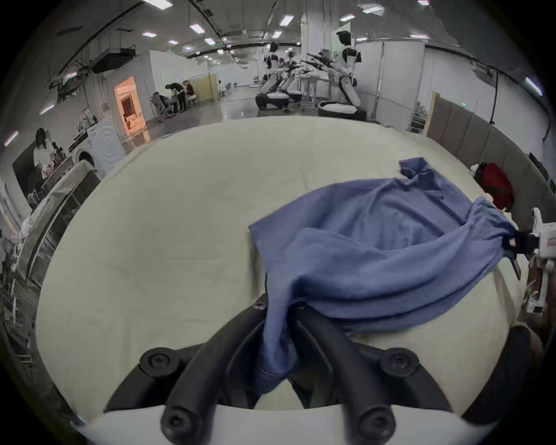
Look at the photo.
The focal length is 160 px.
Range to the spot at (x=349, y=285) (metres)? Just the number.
0.120
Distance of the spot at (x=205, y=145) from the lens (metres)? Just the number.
0.504
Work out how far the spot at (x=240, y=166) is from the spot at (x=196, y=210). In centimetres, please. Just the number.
16.4
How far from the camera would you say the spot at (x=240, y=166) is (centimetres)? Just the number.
38.1
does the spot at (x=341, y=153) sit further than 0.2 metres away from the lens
Yes.
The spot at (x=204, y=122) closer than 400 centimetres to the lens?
Yes.
